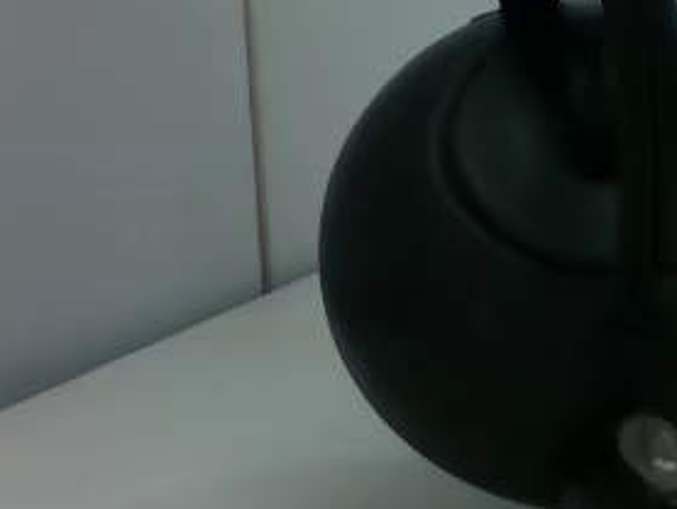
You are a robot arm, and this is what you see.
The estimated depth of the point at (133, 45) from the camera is 0.512 m.
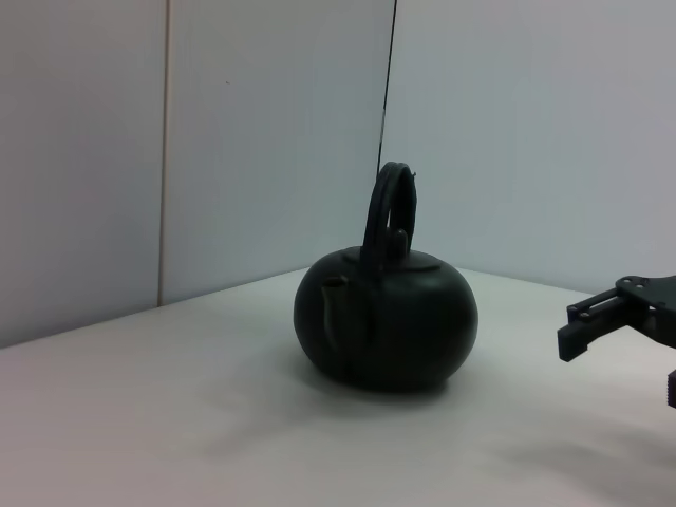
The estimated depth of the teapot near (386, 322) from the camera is 0.416 m.
